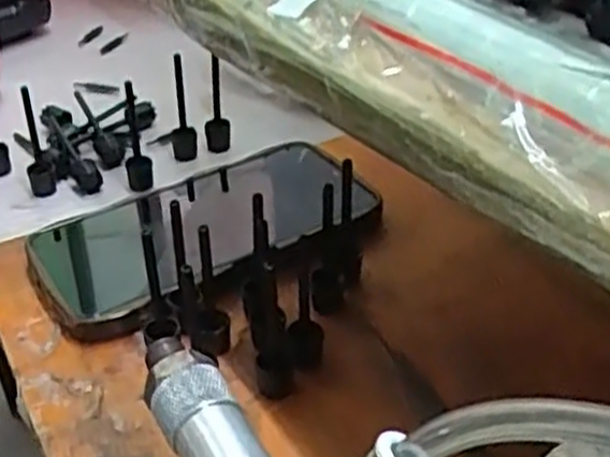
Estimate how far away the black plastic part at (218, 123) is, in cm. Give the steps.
Edges: (215, 55), (214, 153)
Physical size ≈ 5.7 cm
Size in the image = √((215 - 214)² + (153 - 55)²) = 98 px
Focal length ≈ 840 px
Depth = focal length · physical size / size in the image = 840 · 5.7 / 98 = 48.9 cm
